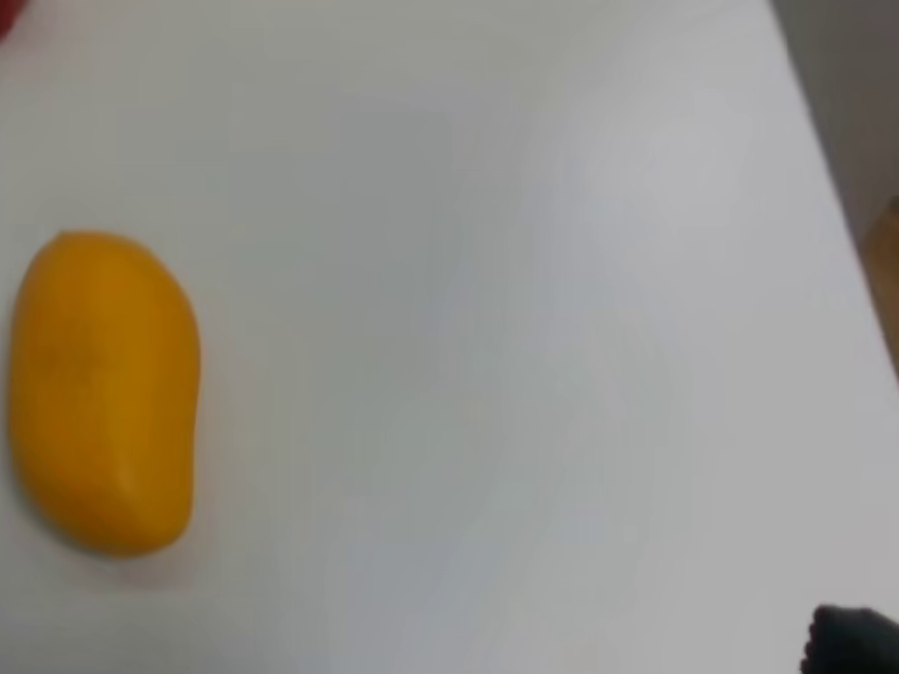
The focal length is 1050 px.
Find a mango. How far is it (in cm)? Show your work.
Position in the image: (105, 339)
Opposite edges: (94, 551), (112, 237)
Span in pixels = √((112 - 94)² + (551 - 237)²) = 315 px
True span ≈ 11.4 cm
Depth = focal length × true span / span in pixels = 1050 × 11.4 / 315 = 38.0 cm
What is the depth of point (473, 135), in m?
0.464
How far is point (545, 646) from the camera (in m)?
0.355
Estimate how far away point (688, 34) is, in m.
0.490
